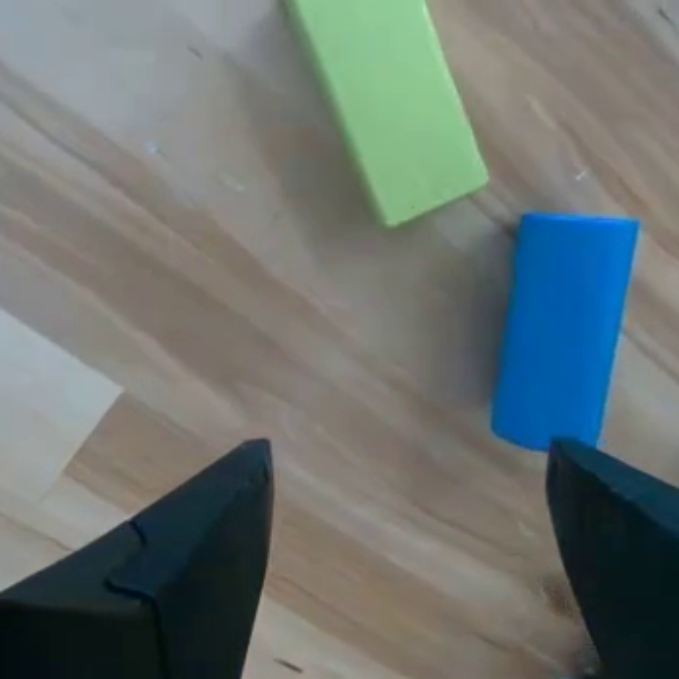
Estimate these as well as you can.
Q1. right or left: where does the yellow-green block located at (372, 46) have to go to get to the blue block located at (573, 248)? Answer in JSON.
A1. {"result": "right"}

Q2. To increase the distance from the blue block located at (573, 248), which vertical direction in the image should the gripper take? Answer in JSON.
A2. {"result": "down"}

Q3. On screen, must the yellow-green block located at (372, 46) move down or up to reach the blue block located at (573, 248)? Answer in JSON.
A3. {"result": "down"}

